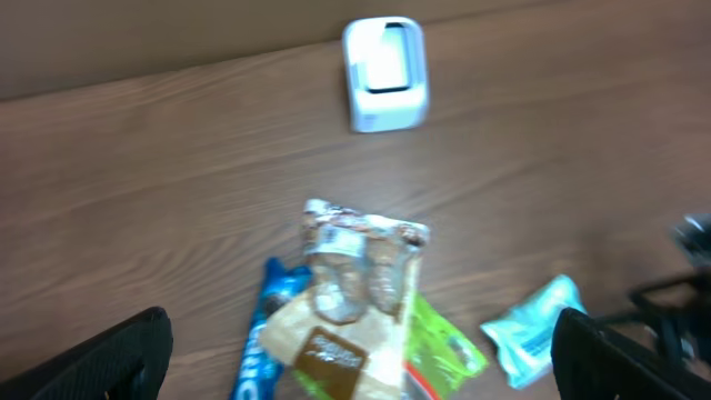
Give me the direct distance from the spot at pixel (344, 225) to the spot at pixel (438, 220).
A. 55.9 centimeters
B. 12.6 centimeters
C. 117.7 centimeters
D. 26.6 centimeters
B.
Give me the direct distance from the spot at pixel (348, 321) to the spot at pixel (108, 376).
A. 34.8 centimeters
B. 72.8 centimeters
A.
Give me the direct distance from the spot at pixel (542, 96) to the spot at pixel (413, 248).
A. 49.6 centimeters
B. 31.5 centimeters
B.
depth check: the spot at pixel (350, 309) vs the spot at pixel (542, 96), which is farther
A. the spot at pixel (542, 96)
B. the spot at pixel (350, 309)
A.
